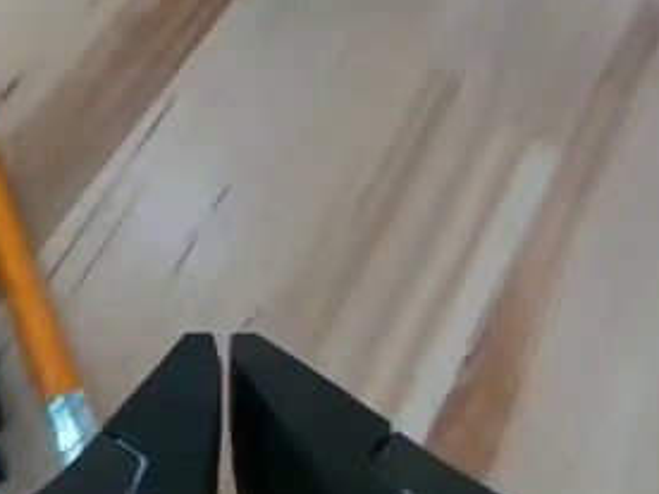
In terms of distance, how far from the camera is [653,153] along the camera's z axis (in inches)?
8.90

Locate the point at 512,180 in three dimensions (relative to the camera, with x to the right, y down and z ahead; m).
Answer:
(0.043, -0.017, 0.203)

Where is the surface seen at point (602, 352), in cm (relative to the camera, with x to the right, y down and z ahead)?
(6.3, 2.5, 20.2)

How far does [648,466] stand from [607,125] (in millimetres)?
86

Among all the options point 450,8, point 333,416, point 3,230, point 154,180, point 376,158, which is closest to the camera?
point 333,416

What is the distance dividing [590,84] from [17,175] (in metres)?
0.15

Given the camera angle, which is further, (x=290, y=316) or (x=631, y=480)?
(x=631, y=480)

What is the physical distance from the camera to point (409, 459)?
0.236ft

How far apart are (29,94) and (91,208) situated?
28 mm

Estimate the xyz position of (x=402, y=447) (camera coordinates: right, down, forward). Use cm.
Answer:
(0.6, 1.8, 7.4)

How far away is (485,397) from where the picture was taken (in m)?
0.18

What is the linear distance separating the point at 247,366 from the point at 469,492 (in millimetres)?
34

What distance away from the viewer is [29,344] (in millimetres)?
139

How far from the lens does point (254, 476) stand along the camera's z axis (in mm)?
88

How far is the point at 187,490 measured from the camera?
62 millimetres

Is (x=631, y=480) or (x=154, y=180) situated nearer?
(x=154, y=180)

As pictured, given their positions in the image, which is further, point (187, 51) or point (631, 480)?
point (631, 480)

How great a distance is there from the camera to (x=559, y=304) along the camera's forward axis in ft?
0.66

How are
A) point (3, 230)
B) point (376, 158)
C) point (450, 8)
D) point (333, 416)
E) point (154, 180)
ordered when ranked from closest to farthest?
point (333, 416)
point (3, 230)
point (154, 180)
point (376, 158)
point (450, 8)

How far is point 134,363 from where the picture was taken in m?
0.15

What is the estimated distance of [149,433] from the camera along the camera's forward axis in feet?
0.23

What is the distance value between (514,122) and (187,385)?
0.477ft

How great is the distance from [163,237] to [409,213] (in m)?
0.06
